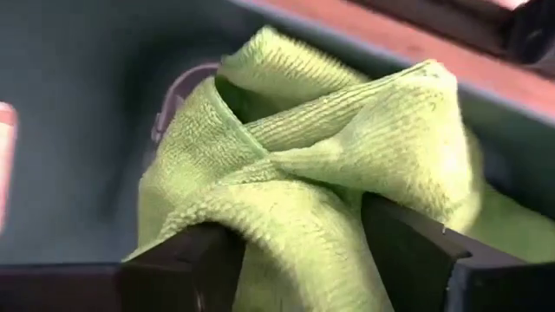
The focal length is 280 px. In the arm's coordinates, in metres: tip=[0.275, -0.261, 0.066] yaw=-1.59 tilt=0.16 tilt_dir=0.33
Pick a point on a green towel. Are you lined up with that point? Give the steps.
Green towel: at (296, 134)
Going straight down, the gripper lands at: (310, 203)
Offset right in the image ≈ -0.007 m
Offset up in the image ≈ 0.027 m
Image right, in the arm's axes = (cos(yaw), sin(yaw)) = (cos(-1.59), sin(-1.59)) = (-0.019, -1.000)
Image up, in the arm's axes = (-sin(yaw), cos(yaw)) = (1.000, -0.019)
Move = offset right × image right + offset up × image up = -0.007 × (-0.019, -1.000) + 0.027 × (1.000, -0.019) = (0.027, 0.006) m
New position = tip + move = (0.275, -0.261) + (0.027, 0.006) = (0.302, -0.255) m
Distance to move = √(0.027² + 0.006²) = 0.028 m
Lined up (within 0.02 m)? 0.028 ≥ 0.02, so no
